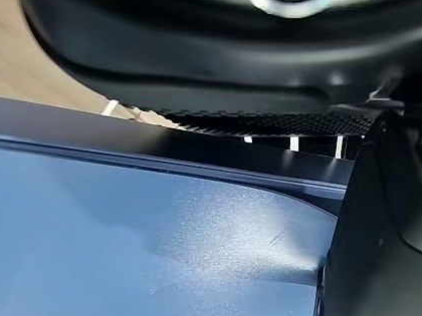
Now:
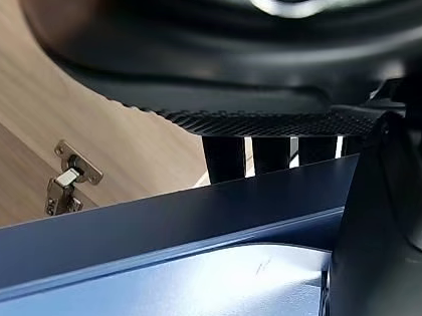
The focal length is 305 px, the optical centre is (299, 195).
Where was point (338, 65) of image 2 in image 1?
on the gripper
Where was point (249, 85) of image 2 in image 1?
on the gripper
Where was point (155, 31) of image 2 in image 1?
on the gripper
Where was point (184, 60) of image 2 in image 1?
on the gripper
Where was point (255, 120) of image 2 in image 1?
on the gripper
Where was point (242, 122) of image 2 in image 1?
on the gripper
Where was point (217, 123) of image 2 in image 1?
on the gripper
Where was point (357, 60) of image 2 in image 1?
on the gripper
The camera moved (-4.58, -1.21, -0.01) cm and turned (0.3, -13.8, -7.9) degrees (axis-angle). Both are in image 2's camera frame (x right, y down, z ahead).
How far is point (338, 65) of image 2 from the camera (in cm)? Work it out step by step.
Match in image 1: it moves with the camera, so can't triangulate
Depth ≈ 5.4 cm
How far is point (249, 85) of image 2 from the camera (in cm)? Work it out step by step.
Match in image 1: it moves with the camera, so can't triangulate
Depth ≈ 5.7 cm
